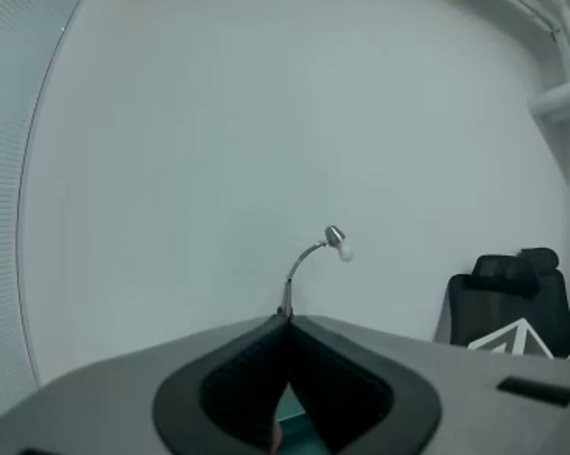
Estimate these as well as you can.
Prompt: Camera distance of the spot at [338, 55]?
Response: 39.8 in

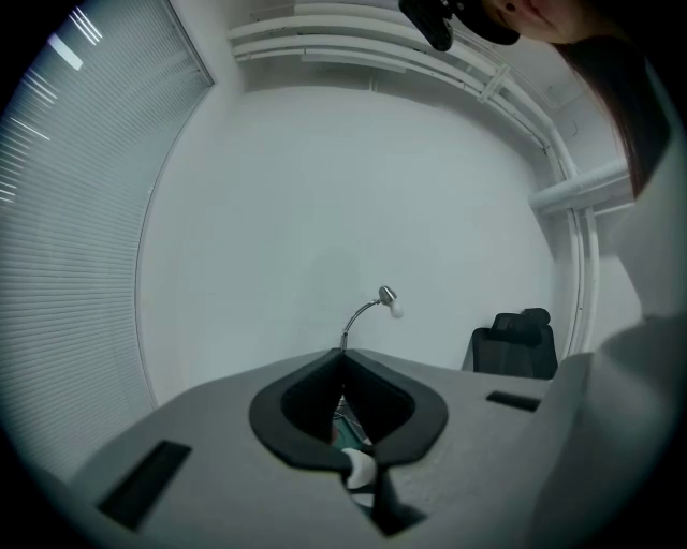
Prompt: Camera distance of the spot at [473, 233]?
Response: 36.1 in

